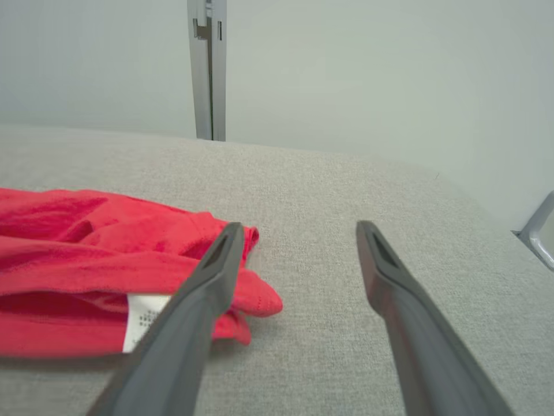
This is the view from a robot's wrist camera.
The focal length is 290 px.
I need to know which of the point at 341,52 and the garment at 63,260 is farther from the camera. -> the point at 341,52
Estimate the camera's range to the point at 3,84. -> 0.645 m
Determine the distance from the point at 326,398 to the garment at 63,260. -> 0.164 m
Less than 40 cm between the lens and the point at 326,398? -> yes
